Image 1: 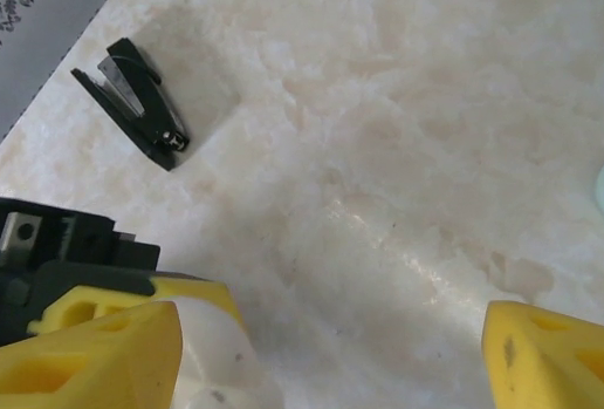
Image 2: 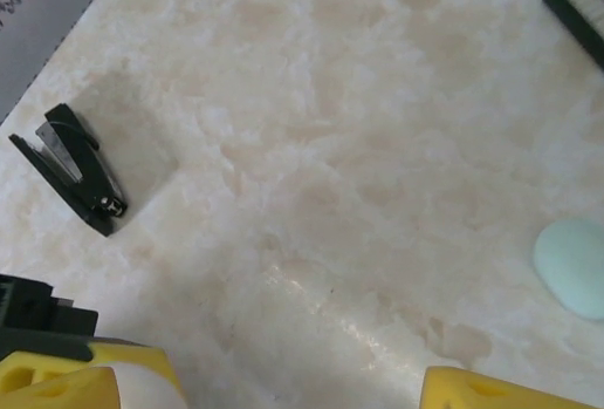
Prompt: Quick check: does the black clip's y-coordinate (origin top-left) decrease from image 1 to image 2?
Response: No

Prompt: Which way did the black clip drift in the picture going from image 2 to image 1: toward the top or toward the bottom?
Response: Toward the top

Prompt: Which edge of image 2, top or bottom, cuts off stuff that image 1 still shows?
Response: Bottom

